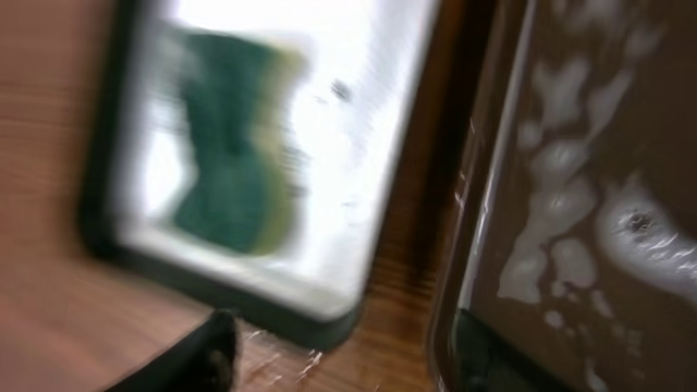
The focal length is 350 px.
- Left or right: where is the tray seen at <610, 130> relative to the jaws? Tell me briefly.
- To grasp the tray seen at <610, 130>, the jaws have to slide right.
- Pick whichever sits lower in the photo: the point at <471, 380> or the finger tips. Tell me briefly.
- The point at <471, 380> is lower in the photo.
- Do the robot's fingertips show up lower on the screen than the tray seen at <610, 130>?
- Yes.
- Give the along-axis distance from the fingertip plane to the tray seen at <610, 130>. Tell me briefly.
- The approach-axis offset between the TCP and the tray seen at <610, 130> is 0.084 meters.
